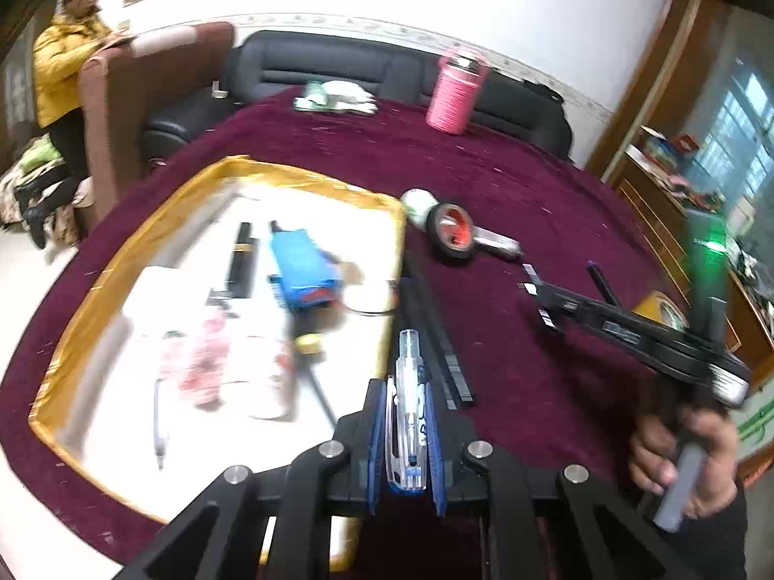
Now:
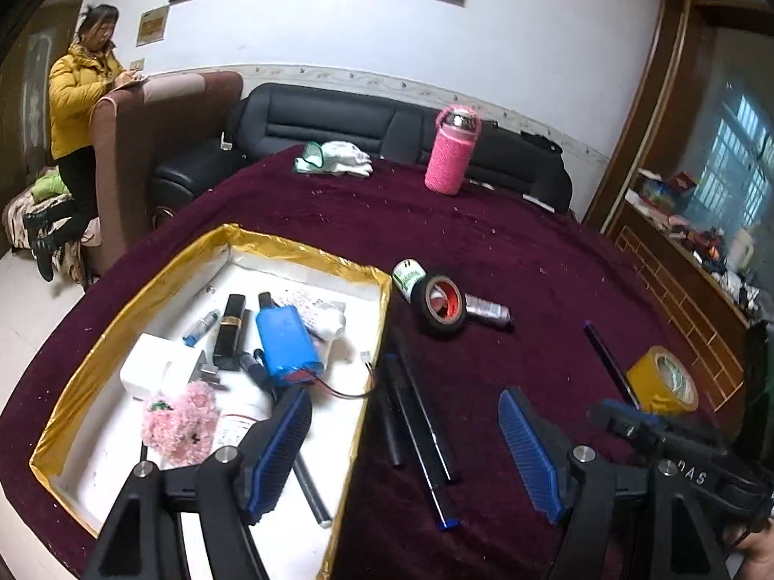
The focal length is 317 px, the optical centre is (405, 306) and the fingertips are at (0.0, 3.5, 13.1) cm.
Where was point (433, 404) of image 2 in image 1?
[447, 328]
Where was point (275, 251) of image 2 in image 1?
[282, 180]
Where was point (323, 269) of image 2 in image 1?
[333, 196]
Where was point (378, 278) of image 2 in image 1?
[389, 204]
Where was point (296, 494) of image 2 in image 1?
[314, 415]
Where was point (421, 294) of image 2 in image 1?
[432, 220]
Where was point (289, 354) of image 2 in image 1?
[305, 275]
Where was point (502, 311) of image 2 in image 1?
[511, 243]
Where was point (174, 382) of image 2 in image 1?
[183, 311]
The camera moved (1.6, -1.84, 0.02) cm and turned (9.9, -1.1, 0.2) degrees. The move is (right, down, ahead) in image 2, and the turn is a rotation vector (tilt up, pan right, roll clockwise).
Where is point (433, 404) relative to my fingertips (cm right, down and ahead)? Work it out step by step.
Same point in image 1: (447, 328)
Lens distortion: too large to triangulate
Depth by eye ≈ 25.0 cm
Right of the camera ≈ 2.3 cm
Down from the camera ≈ 8.0 cm
From the fingertips = (right, down, depth) - fingertips = (2.3, 8.0, 25.0) - (0.0, 3.5, 13.1) = (2.3, 4.5, 11.9) cm
Between the fingers? no
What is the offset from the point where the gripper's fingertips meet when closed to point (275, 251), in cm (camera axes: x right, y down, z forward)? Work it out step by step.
Same point in image 1: (282, 180)
Lens distortion: too large to triangulate
Depth by eye ≈ 29.6 cm
Right of the camera ≈ -13.1 cm
Down from the camera ≈ -5.5 cm
From the fingertips = (right, down, depth) - fingertips = (-13.1, -5.5, 29.6) - (0.0, 3.5, 13.1) = (-13.1, -9.0, 16.5) cm
Between the fingers? no
